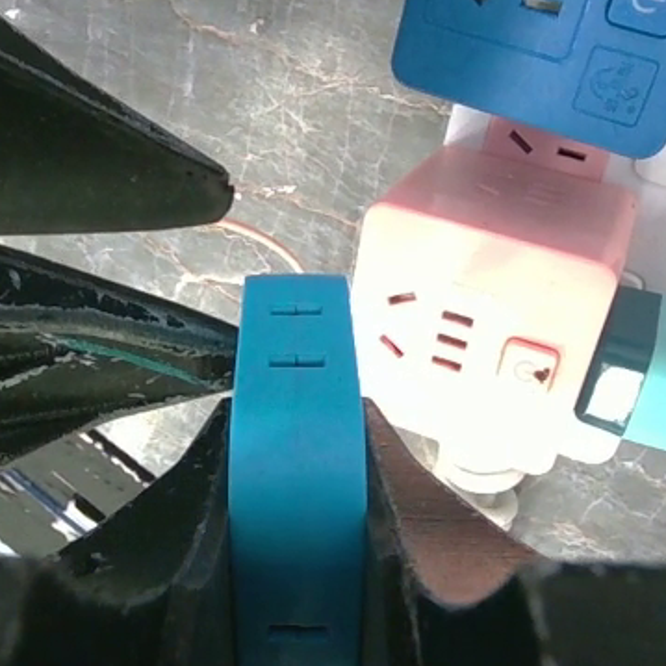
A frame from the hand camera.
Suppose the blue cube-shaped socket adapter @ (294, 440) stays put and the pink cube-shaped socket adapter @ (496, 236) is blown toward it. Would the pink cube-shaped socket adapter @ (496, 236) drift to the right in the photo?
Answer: No
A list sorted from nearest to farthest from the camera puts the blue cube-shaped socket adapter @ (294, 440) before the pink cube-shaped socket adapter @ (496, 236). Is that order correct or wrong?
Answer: Correct
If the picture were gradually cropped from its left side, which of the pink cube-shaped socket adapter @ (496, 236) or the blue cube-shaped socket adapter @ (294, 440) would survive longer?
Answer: The pink cube-shaped socket adapter
